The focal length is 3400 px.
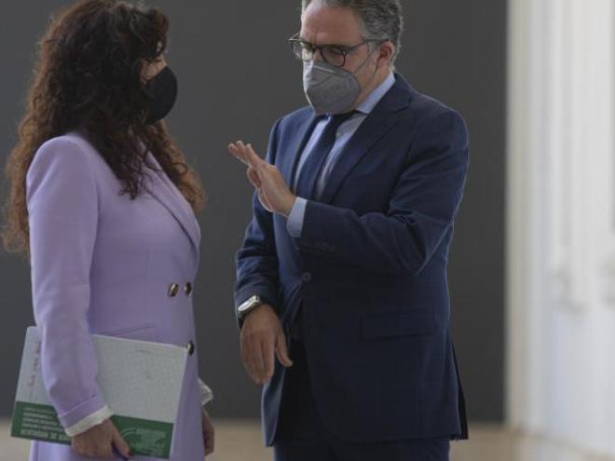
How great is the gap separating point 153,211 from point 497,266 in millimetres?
14369

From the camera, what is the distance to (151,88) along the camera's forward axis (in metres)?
7.40

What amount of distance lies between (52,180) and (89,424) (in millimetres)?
510

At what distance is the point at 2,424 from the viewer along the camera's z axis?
21575mm

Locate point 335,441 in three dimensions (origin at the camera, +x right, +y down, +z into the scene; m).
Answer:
(0.06, 0.46, 7.47)

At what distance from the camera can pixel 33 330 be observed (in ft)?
22.8

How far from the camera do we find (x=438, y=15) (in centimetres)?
2171

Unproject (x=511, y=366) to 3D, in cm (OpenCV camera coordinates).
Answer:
(128, 86, 2145)

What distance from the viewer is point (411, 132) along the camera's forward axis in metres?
7.56

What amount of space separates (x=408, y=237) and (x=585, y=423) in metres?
9.93

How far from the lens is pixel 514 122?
2152 cm

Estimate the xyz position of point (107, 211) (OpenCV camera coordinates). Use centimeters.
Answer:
(-42, -4, 711)

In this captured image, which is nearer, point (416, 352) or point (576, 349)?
point (416, 352)

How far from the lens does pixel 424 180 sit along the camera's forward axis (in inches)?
292

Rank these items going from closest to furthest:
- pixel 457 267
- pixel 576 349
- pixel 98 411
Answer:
pixel 98 411 < pixel 576 349 < pixel 457 267

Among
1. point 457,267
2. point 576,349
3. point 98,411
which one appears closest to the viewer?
point 98,411

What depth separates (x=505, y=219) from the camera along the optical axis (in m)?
21.6

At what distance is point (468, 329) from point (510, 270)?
50cm

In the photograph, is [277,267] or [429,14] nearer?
[277,267]

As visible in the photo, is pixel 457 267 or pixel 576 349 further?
pixel 457 267

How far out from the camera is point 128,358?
276 inches

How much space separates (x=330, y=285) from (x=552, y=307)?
1197 centimetres

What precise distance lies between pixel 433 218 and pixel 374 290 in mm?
229
